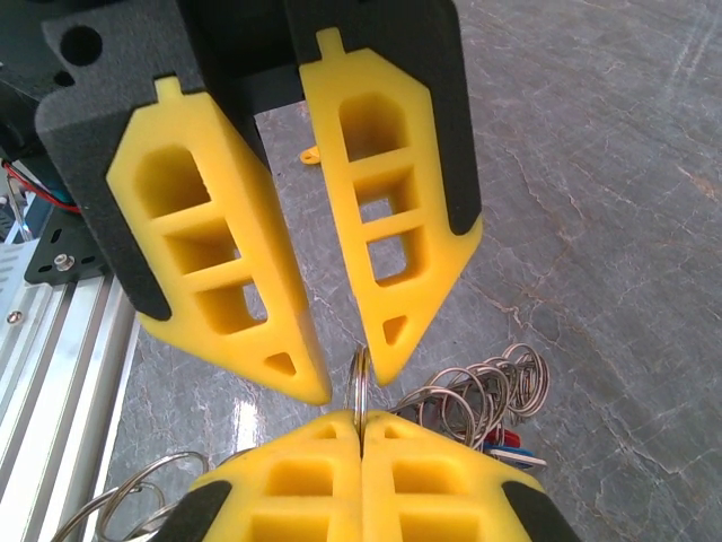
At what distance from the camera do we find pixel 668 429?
20.9 centimetres

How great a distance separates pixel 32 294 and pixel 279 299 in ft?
1.14

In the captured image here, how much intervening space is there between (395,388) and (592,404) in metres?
0.10

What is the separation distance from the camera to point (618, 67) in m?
0.39

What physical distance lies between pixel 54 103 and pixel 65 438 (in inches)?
10.42

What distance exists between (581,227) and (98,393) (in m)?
0.33

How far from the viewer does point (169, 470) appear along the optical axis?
236mm

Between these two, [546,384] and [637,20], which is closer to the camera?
[546,384]

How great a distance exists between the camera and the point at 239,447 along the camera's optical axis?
23.8 cm

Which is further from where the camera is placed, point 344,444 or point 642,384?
point 642,384

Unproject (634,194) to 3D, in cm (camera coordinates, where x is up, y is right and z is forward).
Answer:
(4.9, 18.3, 29.8)

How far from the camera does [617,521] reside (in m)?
0.19

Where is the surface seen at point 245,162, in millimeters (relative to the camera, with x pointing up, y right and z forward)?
(20, -23, 84)

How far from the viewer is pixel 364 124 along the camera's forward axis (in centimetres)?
8.3

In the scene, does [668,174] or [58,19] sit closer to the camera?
[58,19]

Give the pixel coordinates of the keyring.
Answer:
(359, 384)

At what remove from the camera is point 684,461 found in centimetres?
20.0

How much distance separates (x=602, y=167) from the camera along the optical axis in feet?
1.04
